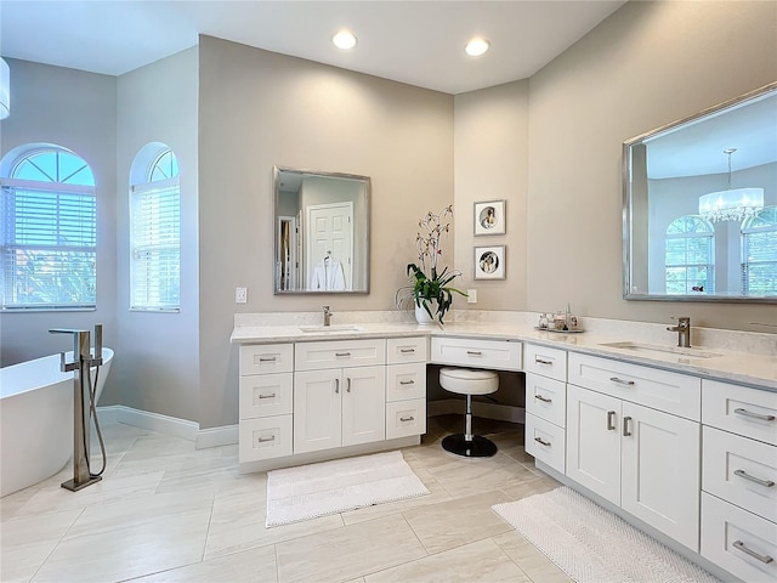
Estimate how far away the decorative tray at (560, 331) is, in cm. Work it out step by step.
Opposite edges: (536, 329), (584, 332)
Real span ≈ 34.4 cm
Apparent span = √((584 − 536)² + (332 − 329)²) = 48 px
Focal length ≈ 360 px
Depth = focal length × real span / apparent span = 360 × 34.4 / 48 = 258.0 cm
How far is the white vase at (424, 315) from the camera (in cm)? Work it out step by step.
Opposite edges: (414, 314), (436, 314)
Real span ≈ 19.0 cm
Apparent span = 436 − 414 = 22 px
Depth = focal length × real span / apparent span = 360 × 19.0 / 22 = 310.9 cm
